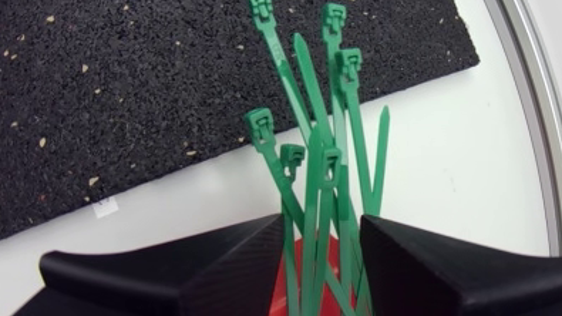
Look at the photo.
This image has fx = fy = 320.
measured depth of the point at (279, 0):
18.8 cm.
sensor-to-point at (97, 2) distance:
15.3 cm.
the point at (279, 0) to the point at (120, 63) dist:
10.4 cm.
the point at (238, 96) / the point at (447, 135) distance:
17.3 cm.
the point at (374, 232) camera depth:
8.3 cm.
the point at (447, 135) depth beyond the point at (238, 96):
6.3 cm.
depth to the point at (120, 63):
15.8 cm.
